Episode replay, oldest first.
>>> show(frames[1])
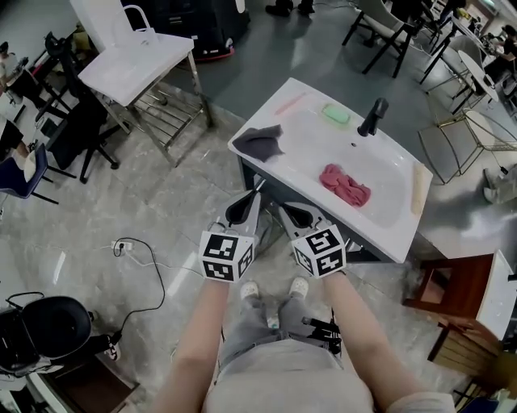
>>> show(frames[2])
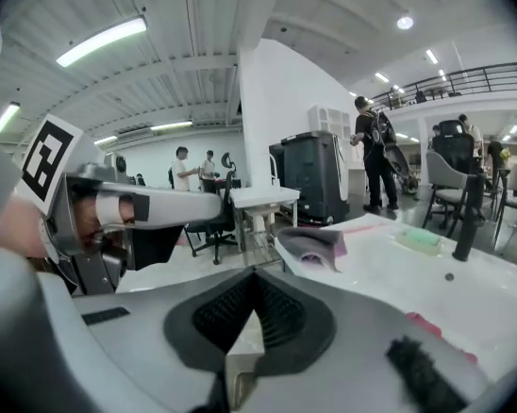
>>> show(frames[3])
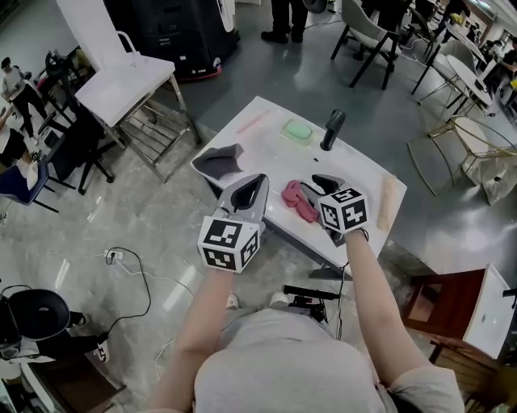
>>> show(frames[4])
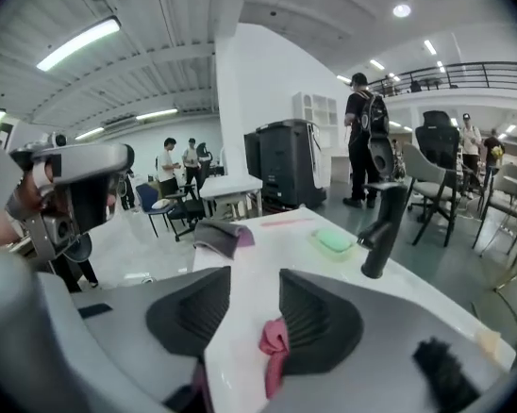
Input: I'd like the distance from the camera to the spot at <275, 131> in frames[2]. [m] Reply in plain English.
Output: The camera is 2.26 metres from the spot at <275, 131> in frames[2].
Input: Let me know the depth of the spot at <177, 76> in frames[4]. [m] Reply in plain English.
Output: Estimated at 1.98 metres.
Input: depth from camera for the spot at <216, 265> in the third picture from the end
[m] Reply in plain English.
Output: Looks like 1.49 metres.
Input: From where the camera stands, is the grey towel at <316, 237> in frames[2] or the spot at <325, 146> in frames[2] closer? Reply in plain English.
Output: The grey towel at <316, 237> in frames[2] is closest.
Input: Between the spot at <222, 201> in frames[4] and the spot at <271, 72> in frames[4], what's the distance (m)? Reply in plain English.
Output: They're about 2.64 metres apart.
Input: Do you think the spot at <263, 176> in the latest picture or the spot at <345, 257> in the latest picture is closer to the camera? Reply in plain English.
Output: The spot at <345, 257> in the latest picture is in front.
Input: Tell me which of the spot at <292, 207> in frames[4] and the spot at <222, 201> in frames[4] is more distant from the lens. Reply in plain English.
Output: The farther one is the spot at <292, 207> in frames[4].
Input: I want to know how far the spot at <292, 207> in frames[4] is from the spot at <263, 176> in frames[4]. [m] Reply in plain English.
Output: The distance is about 0.52 metres.
